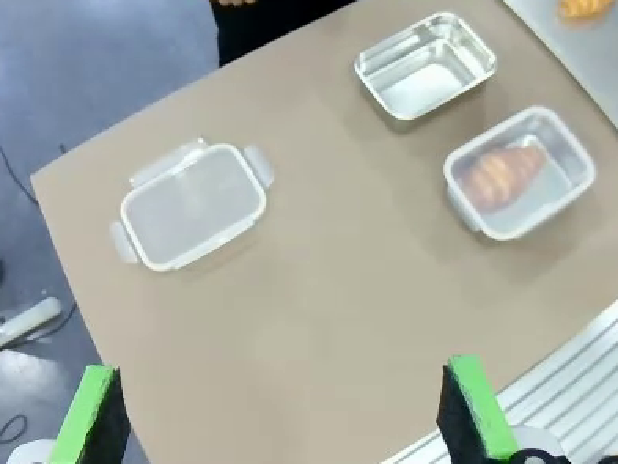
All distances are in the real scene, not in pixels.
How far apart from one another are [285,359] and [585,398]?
1.554 feet

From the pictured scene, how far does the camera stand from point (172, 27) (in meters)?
1.949

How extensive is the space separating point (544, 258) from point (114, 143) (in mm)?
631

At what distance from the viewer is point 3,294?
165.6cm

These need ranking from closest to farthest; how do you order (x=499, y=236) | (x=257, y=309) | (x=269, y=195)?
(x=499, y=236)
(x=257, y=309)
(x=269, y=195)

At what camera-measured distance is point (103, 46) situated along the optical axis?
194.3cm

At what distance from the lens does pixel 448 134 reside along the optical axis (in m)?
0.781

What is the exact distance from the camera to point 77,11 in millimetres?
2011

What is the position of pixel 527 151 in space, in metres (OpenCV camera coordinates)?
(0.303, -0.109, 0.746)

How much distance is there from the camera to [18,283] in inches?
65.57

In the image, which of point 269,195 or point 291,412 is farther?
point 269,195

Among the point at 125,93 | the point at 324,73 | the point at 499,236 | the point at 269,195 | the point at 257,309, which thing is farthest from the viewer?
the point at 125,93

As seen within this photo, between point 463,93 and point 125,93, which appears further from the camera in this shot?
point 125,93

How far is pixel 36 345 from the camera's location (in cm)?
160.0

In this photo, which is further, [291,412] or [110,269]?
[110,269]

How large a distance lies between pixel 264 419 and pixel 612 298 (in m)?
0.482

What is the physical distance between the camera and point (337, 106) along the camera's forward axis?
2.637 ft

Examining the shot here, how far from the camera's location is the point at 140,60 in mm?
1907

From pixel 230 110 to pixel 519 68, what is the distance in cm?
44.5

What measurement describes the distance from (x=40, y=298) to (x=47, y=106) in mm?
706

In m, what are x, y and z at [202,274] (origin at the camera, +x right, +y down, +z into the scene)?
(-0.139, 0.056, 0.734)

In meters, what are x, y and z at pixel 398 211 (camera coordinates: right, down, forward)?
(0.119, -0.027, 0.748)

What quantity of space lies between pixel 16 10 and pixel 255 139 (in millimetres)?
1881
